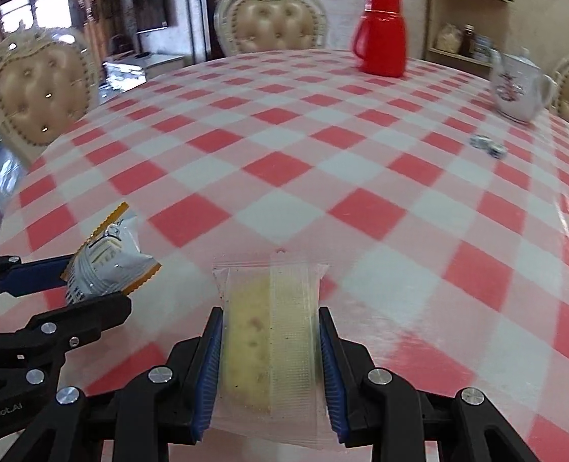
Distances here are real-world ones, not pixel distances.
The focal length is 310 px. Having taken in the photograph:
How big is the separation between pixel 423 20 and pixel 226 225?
1412mm

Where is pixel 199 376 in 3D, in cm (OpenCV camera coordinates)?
(-2.3, 3.9, 7.6)

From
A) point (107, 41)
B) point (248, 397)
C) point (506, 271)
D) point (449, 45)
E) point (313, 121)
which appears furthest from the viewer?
point (107, 41)

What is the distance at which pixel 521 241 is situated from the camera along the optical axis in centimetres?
24.1

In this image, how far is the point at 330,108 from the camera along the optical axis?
0.48 m

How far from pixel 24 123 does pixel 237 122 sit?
0.93 metres

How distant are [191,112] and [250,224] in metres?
0.32

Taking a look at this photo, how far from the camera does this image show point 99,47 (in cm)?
369.1

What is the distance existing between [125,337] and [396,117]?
1.560 ft

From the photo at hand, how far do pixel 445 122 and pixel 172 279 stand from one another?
486 mm

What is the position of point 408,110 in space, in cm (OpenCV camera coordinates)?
(21.9, -21.1, 49.1)

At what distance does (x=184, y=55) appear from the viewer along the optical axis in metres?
2.80

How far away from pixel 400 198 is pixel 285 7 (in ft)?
4.58

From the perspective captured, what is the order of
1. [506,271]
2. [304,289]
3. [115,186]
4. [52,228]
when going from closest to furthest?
[304,289] < [506,271] < [52,228] < [115,186]

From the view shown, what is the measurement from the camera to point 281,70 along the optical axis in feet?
2.30

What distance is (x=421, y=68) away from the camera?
822mm

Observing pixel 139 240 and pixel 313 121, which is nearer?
pixel 139 240

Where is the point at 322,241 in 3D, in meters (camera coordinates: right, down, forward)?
(0.030, 0.008, 0.244)

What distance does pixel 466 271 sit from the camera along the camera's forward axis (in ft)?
0.71

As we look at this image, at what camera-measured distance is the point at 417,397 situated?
0.06 metres

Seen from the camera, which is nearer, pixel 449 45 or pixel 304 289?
pixel 304 289

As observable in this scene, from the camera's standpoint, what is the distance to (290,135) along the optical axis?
39.3cm

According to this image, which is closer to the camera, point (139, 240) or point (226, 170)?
point (139, 240)
